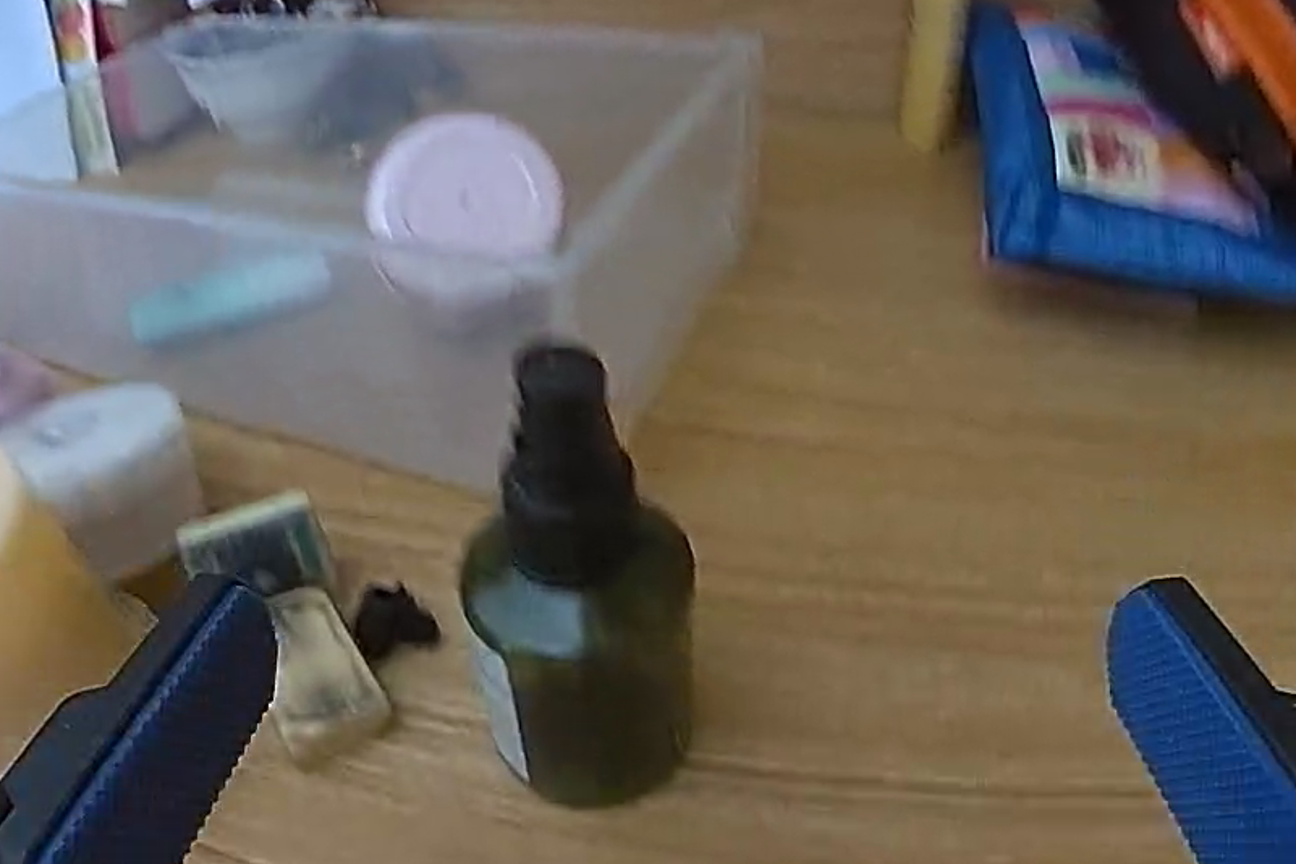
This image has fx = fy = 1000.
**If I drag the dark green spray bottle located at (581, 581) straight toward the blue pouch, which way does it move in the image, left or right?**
right

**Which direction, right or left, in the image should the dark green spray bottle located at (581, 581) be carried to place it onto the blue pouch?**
right

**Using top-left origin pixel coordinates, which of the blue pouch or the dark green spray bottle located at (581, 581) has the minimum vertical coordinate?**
the blue pouch

